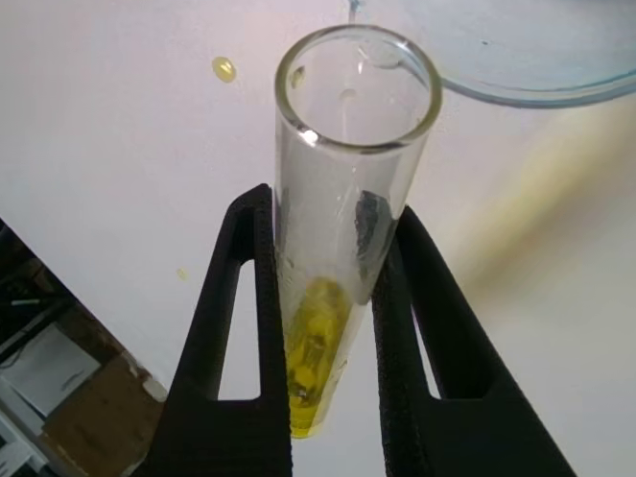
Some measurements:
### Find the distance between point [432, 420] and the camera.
8.0 cm

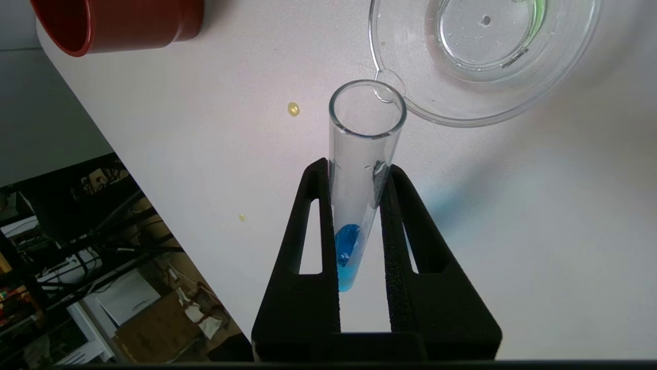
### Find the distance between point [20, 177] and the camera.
71.6 cm

